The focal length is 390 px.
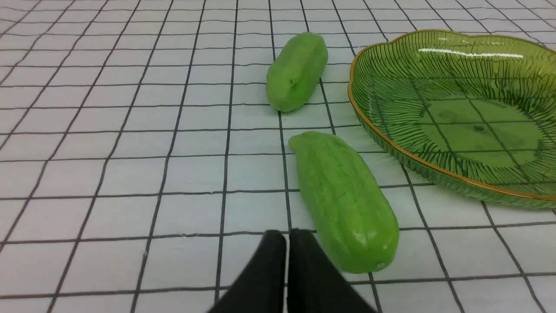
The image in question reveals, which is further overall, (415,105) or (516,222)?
(415,105)

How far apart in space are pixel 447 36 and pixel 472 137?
0.405ft

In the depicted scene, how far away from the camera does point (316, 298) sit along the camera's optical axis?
7.8cm

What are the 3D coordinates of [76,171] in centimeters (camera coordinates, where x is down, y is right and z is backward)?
(0.8, -15.9, -30.7)

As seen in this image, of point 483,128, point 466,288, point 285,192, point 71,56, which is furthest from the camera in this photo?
point 71,56

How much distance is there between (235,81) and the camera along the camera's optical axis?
1.353 ft

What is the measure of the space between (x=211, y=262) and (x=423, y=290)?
0.436 ft

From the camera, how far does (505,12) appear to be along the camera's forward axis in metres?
0.590

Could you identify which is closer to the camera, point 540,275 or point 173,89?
point 540,275

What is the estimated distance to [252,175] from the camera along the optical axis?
0.310 m

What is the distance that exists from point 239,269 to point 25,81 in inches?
12.29

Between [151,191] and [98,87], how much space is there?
0.535 feet

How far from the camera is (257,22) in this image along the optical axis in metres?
0.524

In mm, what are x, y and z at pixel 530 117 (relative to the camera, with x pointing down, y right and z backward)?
(-42, 237, -374)

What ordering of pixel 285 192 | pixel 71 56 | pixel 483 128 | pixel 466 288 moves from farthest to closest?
1. pixel 71 56
2. pixel 483 128
3. pixel 285 192
4. pixel 466 288

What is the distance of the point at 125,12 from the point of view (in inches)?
20.81

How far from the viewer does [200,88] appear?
0.399 m

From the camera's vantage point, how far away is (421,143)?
1.120 feet

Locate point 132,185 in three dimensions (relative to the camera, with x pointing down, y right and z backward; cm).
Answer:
(1.8, -11.2, -29.8)

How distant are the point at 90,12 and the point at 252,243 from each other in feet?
1.421

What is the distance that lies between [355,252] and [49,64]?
1.265 ft

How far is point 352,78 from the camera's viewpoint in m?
0.344
